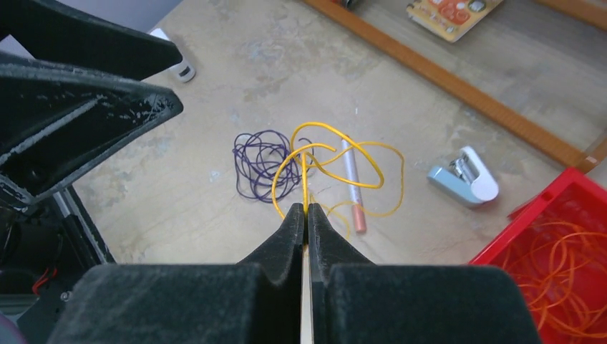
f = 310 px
**From where this photo was taken, how far away is the point at x=159, y=224?**
43 centimeters.

**ok so the point at x=541, y=218 and the point at x=561, y=190, which one is further away from the camera in this shot**
The point at x=541, y=218.

**Of the point at x=147, y=150 and the point at x=202, y=16, which lies nearer to the camera?**
The point at x=147, y=150.

**how far the point at x=541, y=218 from the point at x=159, y=224**
45 centimeters.

